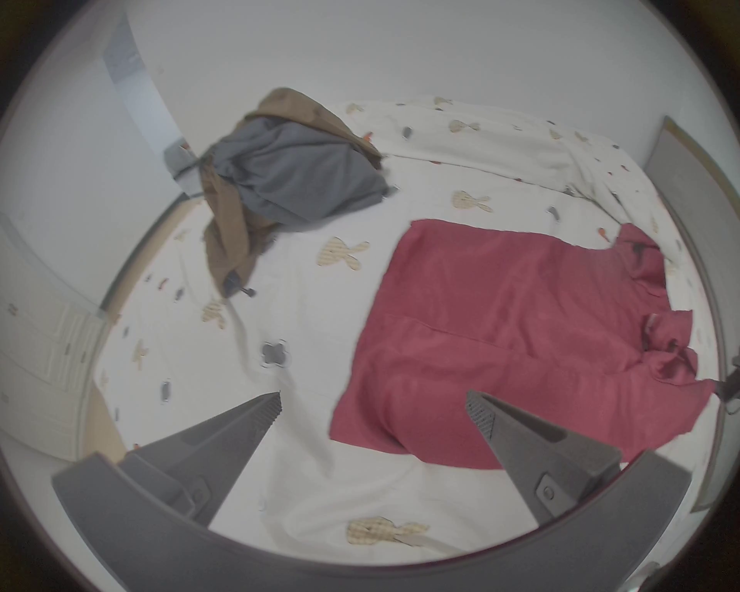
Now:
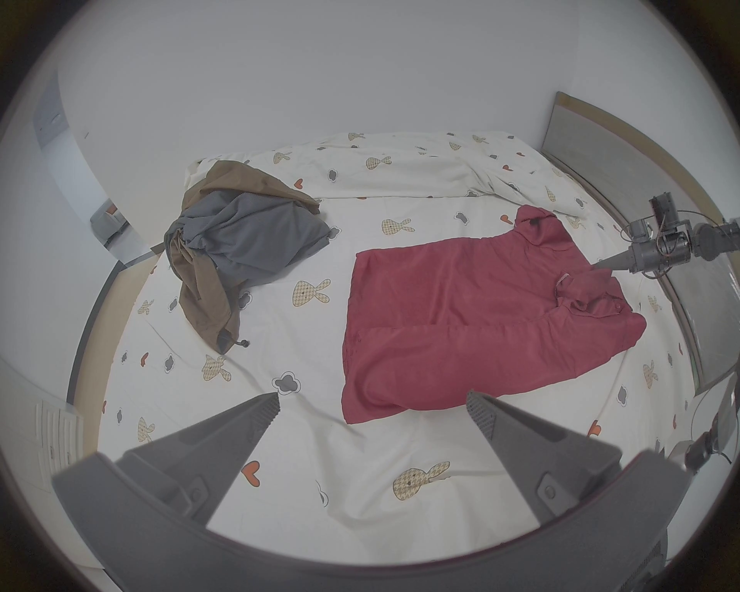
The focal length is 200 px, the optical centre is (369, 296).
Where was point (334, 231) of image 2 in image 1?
[392, 190]
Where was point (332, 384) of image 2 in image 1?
[329, 376]
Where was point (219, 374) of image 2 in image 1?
[216, 318]
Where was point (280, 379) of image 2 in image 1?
[270, 346]
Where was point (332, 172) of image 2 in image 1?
[407, 129]
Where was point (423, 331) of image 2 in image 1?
[470, 347]
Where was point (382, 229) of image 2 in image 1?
[452, 201]
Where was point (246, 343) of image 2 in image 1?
[252, 293]
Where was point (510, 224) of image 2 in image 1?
[607, 242]
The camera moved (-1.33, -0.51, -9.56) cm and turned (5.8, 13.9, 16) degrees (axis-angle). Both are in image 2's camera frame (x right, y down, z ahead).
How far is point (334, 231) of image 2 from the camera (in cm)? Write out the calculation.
Same point in image 1: (392, 190)
Lens distortion: too large to triangulate
Estimated depth ≈ 49.1 cm
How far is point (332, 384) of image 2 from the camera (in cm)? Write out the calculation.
Same point in image 1: (329, 376)
Lens distortion: small
Corrected for the turn = (329, 376) rotated by (-5.8, -13.9, -16) degrees = (303, 423)
Shift in y = 423 − 384 = 39 px
Pixels from centre = 423 − 296 = 127 px
Depth = (focal length × move down − pixels from centre × move ahead) / shift = (200 × (-0.51) − 127 × (-9.56)) / 39 = (-102 − (-1214.12)) / 39 = 1112.12 / 39 = 28.5 cm
